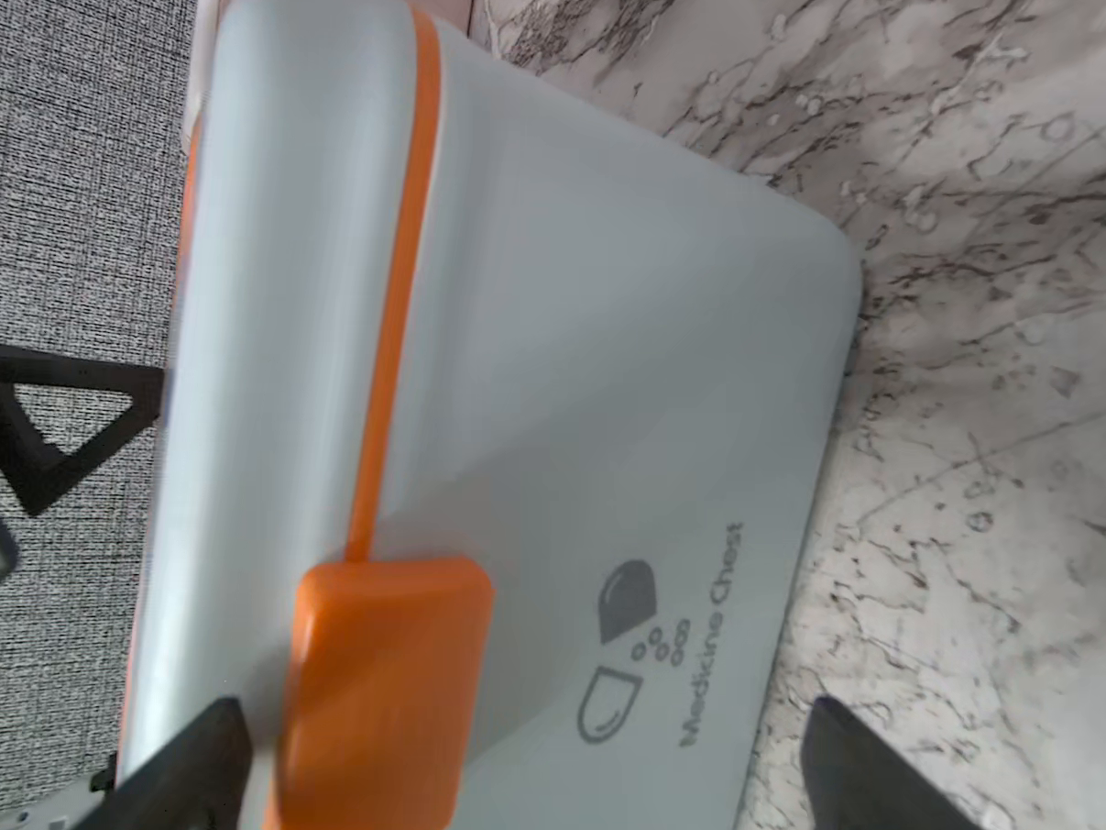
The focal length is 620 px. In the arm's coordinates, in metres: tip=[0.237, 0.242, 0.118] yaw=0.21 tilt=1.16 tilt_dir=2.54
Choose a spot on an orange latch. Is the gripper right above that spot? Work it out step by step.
Orange latch: at (378, 711)
Where the gripper would land: (901, 680)
Error right in the picture ≈ -0.013 m
Error up in the picture ≈ 0.004 m
Picture right, in the arm's axes = (cos(yaw), sin(yaw)) = (cos(0.21), sin(0.21)) = (0.978, 0.208)
Picture up, in the arm's axes = (-sin(yaw), cos(yaw)) = (-0.208, 0.978)
Move = error right × picture right + error up × picture up = -0.013 × (0.978, 0.208) + 0.004 × (-0.208, 0.978) = (-0.014, 0.001) m
Target = tip + move = (0.237, 0.242) + (-0.014, 0.001) = (0.223, 0.243) m
Distance to move = √((-0.014)² + 0.001²) = 0.014 m
Lined up (within 0.02 m)? 0.014 < 0.02, so yes
